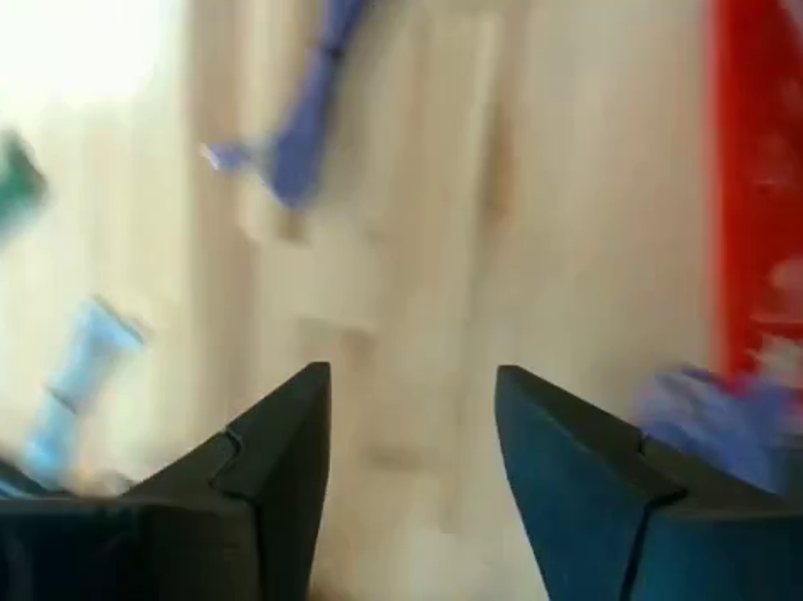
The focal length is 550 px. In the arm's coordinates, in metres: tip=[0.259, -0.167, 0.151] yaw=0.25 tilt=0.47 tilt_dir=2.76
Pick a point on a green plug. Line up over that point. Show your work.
Green plug: pixel (5, 196)
Spot straight below the gripper: (512, 318)
Gap right in the picture ≈ -0.358 m
Gap up in the picture ≈ 0.076 m
Picture right, in the arm's axes = (cos(yaw), sin(yaw)) = (cos(0.25), sin(0.25)) = (0.969, 0.247)
Picture up, in the arm's axes = (-sin(yaw), cos(yaw)) = (-0.247, 0.969)
Move = gap right × picture right + gap up × picture up = -0.358 × (0.969, 0.247) + 0.076 × (-0.247, 0.969) = (-0.366, -0.015) m
Goal = tip + move = (0.259, -0.167) + (-0.366, -0.015) = (-0.107, -0.182) m
Length of the move = √((-0.366)² + (-0.015)²) = 0.366 m
Lined up already (within 0.02 m)? 0.366 ≥ 0.02, so no
